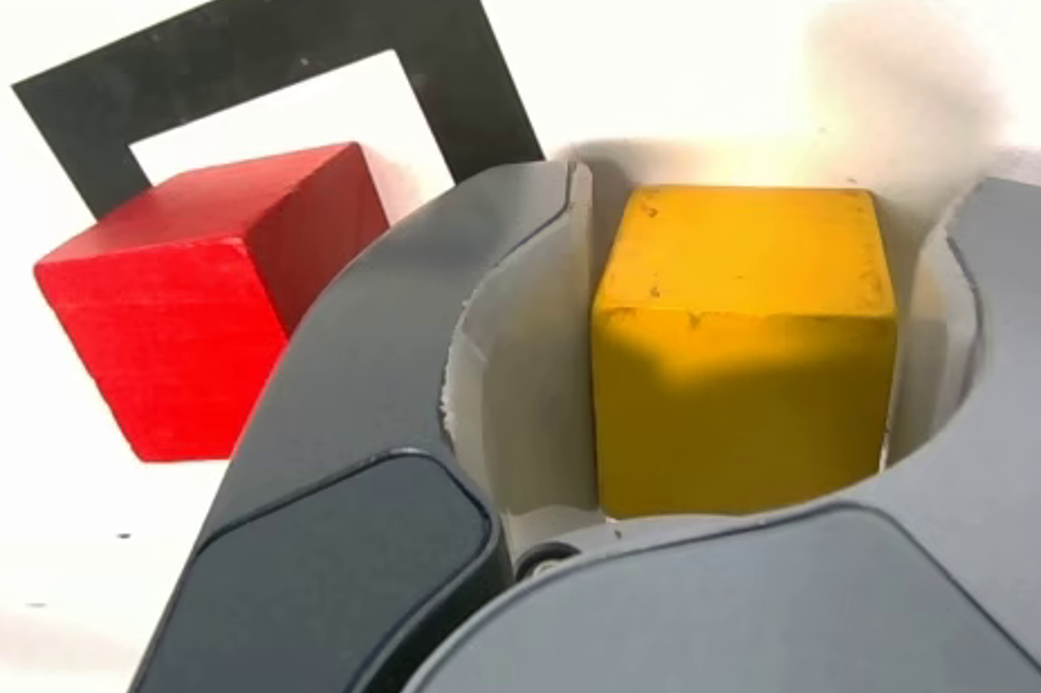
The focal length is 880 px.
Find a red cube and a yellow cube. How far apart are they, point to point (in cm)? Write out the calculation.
Red cube: at (180, 297), depth ≈ 13.1 cm
Yellow cube: at (745, 310), depth ≈ 11.1 cm
Offset across the image ≈ 8.1 cm
Depth offset = 13.1 - 11.1 = 2.0 cm
Distance = √(offset across the image² + depth offset²) = √(8.1² + 2.0²) = 8.3 cm
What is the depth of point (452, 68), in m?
0.148
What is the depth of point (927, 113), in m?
0.136
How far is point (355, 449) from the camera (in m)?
0.076
